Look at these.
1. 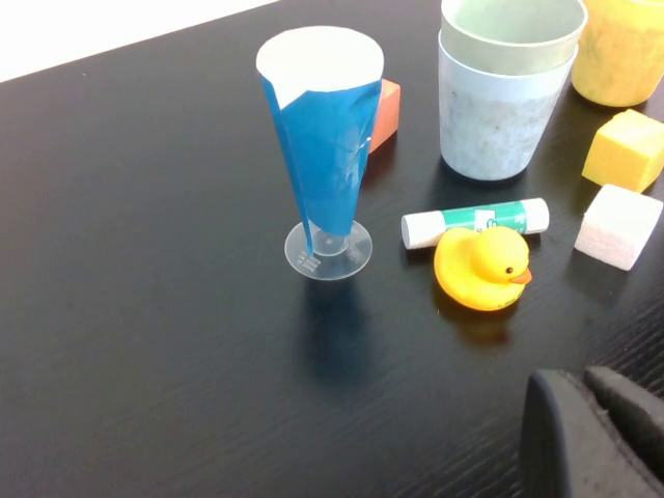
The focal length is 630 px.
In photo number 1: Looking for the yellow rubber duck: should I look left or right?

right

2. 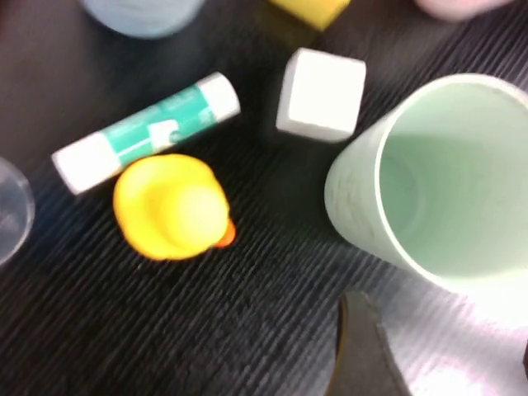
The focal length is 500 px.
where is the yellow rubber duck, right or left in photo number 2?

left

